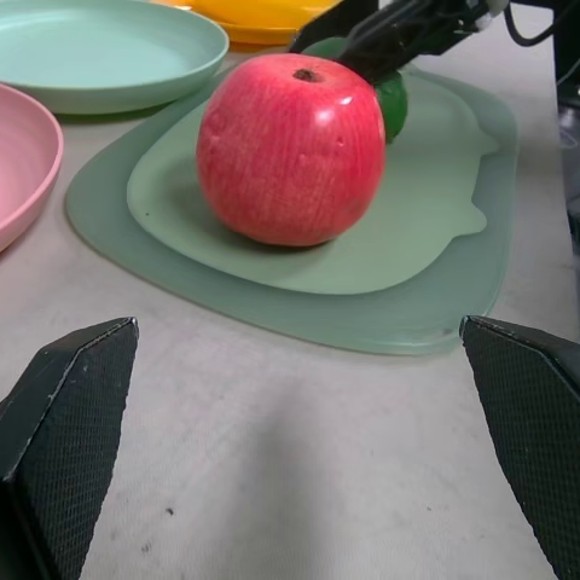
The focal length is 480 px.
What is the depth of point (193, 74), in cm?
28.8
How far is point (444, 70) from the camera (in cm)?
39.9
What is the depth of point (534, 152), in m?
0.305
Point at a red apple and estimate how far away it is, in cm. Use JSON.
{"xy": [290, 151], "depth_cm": 16.5}
